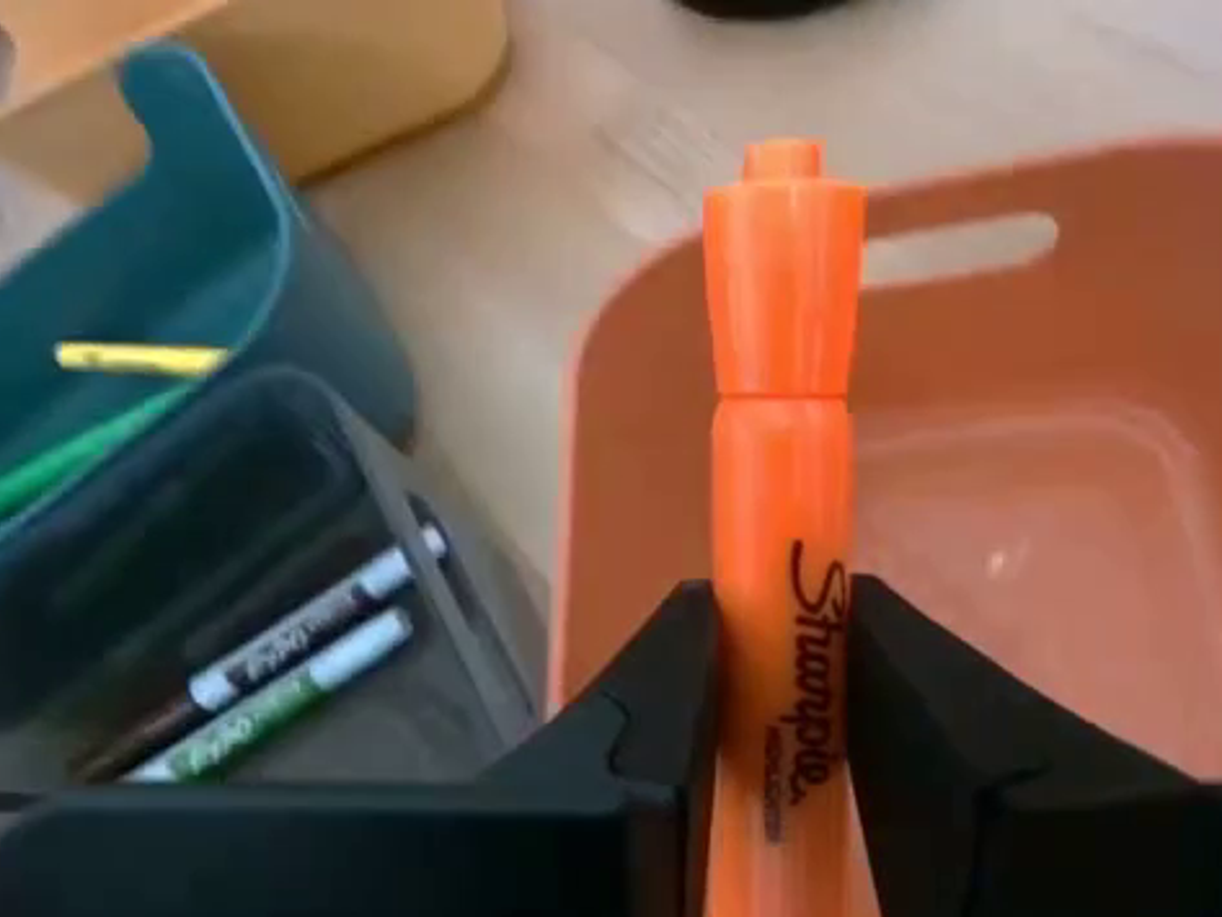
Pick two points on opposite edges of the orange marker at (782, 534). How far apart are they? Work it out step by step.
True size ≈ 1.6 cm
Endpoints: (711, 534), (851, 534)
Size in the image = 851 - 711 = 140 px
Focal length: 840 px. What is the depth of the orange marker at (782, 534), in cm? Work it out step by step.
Distance = focal length * true size / size in the image = 840 * 1.6 / 140 = 9.6 cm
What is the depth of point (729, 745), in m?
0.091
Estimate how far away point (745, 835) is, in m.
0.090
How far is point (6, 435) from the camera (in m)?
0.309
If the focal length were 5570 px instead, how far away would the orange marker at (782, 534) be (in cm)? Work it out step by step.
Distance = focal length * true size / size in the image = 5570 * 1.6 / 140 = 63.7 cm
